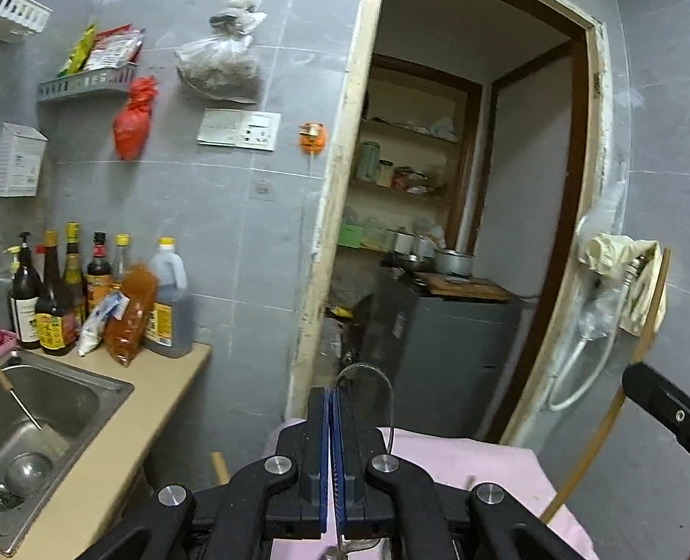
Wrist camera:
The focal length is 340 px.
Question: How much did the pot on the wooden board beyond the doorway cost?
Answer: Can't tell from a photo

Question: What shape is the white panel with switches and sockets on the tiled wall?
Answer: A wide rectangle

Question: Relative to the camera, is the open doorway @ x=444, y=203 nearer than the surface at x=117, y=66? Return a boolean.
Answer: False

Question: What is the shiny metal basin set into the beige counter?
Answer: It is a kitchen sink.

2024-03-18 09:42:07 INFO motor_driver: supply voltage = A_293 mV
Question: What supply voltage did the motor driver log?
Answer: A_293 mV

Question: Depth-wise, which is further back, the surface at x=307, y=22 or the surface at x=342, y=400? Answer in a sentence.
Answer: In terms of distance to the camera, between the surface at x=307, y=22 and the surface at x=342, y=400 the larger belongs to the surface at x=307, y=22.

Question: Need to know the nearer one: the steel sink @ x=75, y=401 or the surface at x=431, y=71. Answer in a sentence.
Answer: Of the steel sink @ x=75, y=401 and the surface at x=431, y=71, the lower depth value goes to the steel sink @ x=75, y=401.

